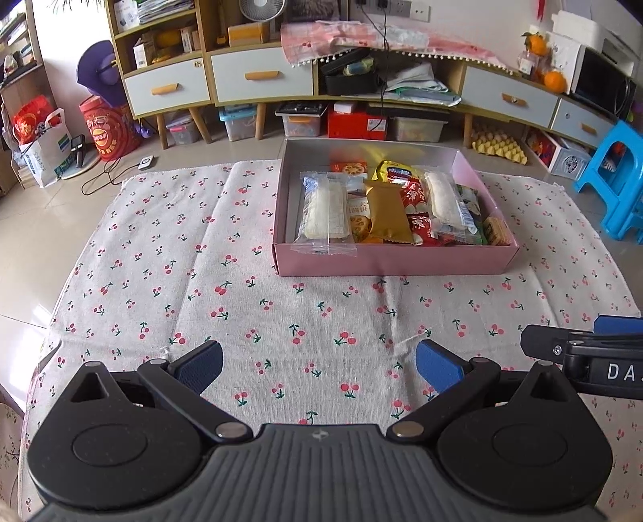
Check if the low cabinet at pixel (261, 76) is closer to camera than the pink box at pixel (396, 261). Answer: no
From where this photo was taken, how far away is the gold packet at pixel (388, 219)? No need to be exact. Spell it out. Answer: two hundred fifty-eight millimetres
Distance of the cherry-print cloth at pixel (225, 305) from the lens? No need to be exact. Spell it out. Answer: two hundred seventy millimetres
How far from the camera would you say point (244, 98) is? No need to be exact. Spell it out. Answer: nine hundred forty-three millimetres
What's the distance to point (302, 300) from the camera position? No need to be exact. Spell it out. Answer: two hundred seventy millimetres
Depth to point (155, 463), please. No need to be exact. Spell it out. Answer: forty-three millimetres
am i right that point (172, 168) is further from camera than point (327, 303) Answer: yes
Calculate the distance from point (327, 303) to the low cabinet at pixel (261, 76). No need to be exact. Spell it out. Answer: nine hundred sixty millimetres
